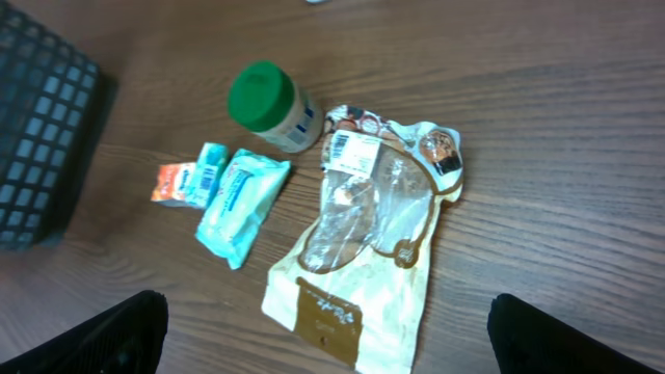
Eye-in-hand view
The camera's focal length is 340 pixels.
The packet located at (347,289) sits 27.6 cm from the camera.
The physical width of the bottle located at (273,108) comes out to 6.0 cm.
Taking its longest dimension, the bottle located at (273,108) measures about 9.9 cm.
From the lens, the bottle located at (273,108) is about 30.4 cm away.
